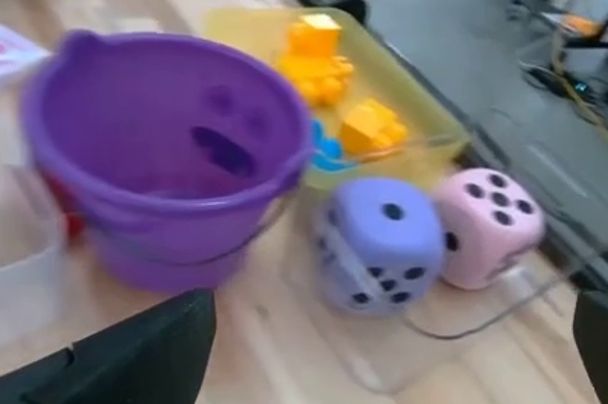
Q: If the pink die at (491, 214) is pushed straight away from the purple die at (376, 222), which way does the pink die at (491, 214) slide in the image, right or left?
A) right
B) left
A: A
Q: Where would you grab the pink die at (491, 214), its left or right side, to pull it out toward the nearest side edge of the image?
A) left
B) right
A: B
